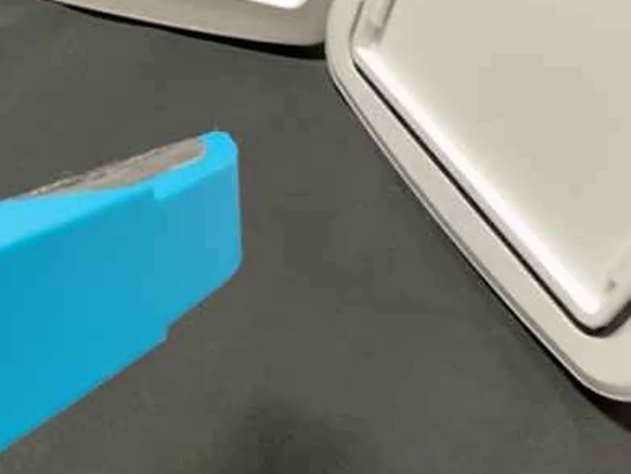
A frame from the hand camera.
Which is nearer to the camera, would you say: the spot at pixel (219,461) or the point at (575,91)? The spot at pixel (219,461) is in front.
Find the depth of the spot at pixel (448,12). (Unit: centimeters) Somewhere near 33.7 centimeters.
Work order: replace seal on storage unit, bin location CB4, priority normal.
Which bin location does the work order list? The bin location is CB4.
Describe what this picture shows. A bright blue gripper finger with a grey pad reaches in from the left over a dark surface, with a white plastic object with rounded corners on the right and part of another pale object at the top.
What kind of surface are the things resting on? They are on a plain, dark grey surface.
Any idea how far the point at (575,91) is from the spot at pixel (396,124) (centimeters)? approx 10.7 centimeters
